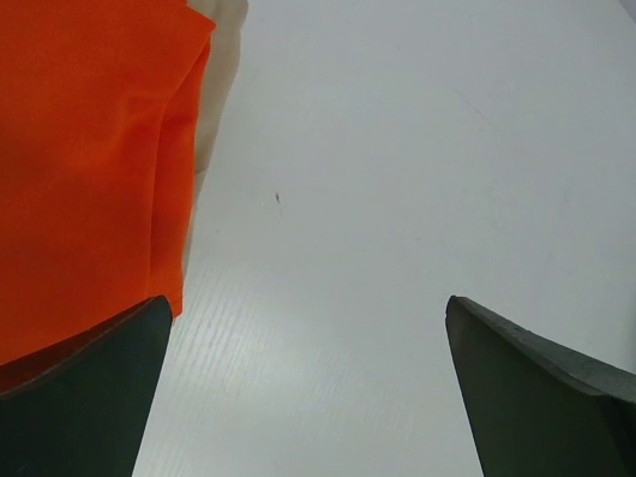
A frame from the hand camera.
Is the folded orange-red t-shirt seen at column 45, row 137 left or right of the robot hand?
The answer is left.
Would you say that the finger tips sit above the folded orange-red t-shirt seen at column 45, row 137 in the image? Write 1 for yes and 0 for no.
0.
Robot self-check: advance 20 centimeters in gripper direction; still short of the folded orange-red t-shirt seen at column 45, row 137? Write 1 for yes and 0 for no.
0
